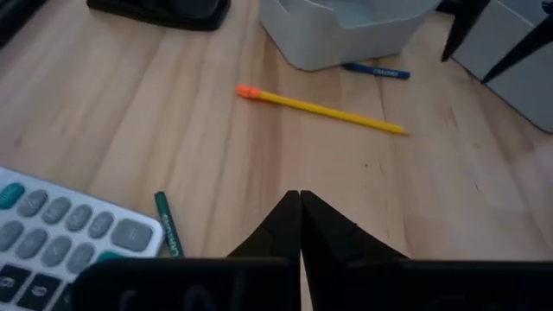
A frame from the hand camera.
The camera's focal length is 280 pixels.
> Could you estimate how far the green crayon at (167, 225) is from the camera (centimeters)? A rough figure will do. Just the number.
20
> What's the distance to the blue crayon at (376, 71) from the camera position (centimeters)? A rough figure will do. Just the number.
34
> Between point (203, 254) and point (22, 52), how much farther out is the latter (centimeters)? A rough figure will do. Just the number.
7
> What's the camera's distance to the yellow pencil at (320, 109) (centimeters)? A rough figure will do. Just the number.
29
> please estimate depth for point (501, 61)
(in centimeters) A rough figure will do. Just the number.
22
